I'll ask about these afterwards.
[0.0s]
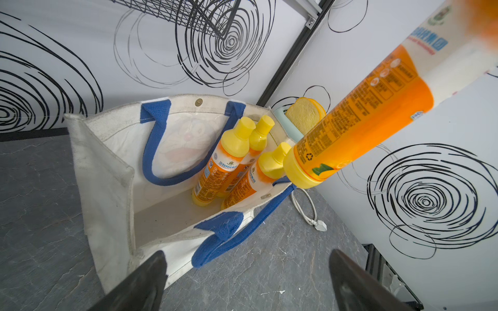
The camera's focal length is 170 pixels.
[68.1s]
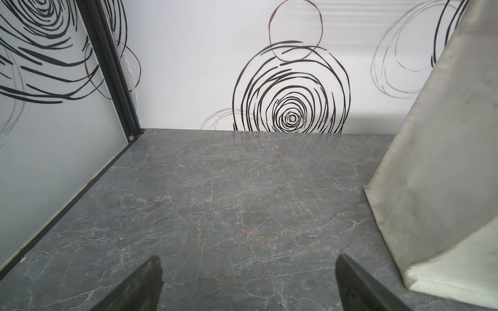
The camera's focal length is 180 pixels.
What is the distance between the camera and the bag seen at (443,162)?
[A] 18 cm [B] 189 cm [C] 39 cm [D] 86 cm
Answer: A
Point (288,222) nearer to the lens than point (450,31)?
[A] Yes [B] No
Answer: A
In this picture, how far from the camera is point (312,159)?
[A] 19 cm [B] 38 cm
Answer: B
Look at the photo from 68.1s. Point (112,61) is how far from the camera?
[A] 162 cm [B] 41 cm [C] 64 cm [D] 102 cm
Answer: B
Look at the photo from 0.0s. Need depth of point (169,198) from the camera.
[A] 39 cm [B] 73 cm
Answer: A
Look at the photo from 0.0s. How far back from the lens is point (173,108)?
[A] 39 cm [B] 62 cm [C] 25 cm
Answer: C
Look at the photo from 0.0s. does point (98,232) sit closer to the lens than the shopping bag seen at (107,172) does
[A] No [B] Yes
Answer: A
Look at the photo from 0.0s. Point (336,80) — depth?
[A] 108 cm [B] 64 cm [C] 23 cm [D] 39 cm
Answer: B
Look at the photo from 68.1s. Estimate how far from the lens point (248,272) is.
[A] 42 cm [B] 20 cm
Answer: B
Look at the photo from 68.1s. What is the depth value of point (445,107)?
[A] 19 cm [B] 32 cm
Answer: A
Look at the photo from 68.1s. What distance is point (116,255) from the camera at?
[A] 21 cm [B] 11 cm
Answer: A
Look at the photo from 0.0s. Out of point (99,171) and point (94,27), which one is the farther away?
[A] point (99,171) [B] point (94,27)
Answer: B
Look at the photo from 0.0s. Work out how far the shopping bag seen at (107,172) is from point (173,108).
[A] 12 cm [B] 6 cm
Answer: A
